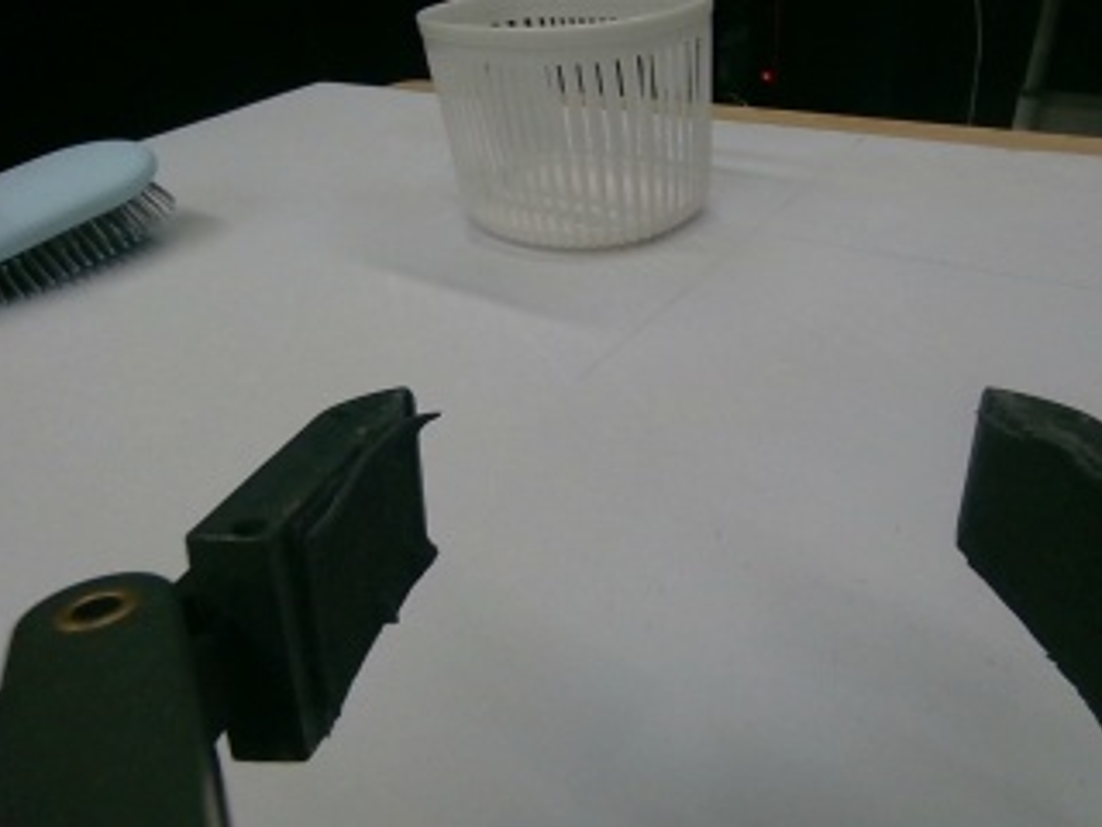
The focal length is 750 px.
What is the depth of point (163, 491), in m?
0.227
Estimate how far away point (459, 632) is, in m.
0.175
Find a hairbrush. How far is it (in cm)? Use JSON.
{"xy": [29, 208], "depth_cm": 35.0}
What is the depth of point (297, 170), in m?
0.472
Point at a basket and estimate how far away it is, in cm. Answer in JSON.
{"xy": [573, 129], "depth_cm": 29.9}
